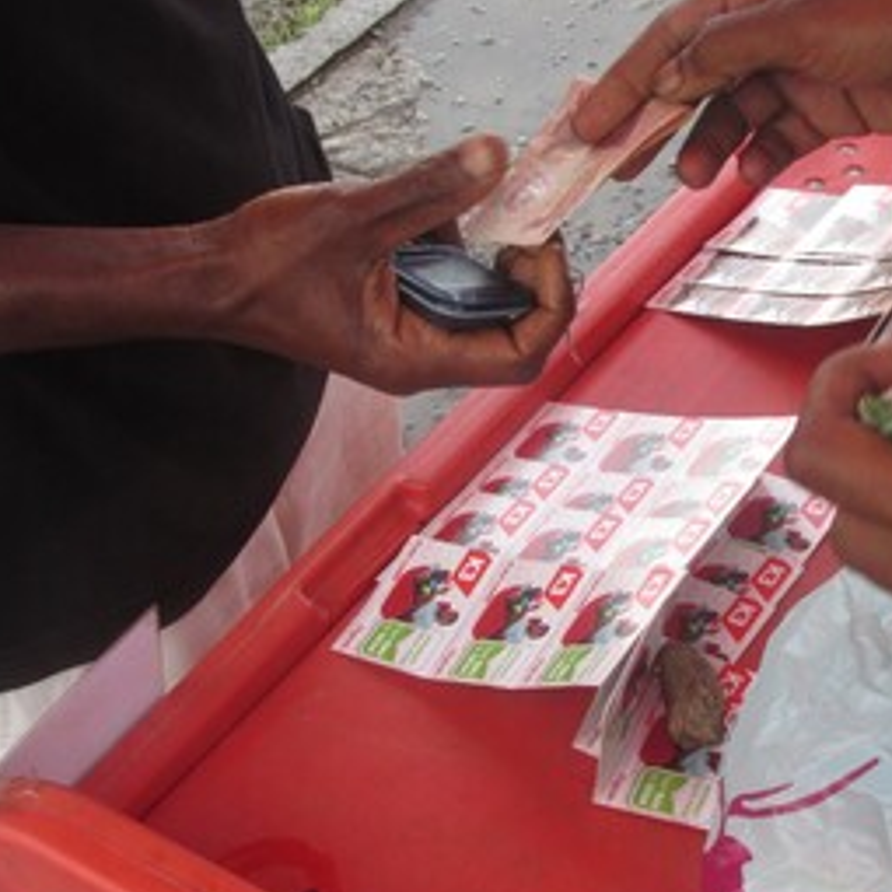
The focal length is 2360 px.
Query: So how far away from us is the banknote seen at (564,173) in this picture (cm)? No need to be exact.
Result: 94 cm from the camera.
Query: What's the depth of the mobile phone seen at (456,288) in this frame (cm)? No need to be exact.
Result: The camera is 92 cm from the mobile phone seen at (456,288).
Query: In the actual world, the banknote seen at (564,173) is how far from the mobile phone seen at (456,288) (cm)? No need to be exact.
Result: 7 cm or so.
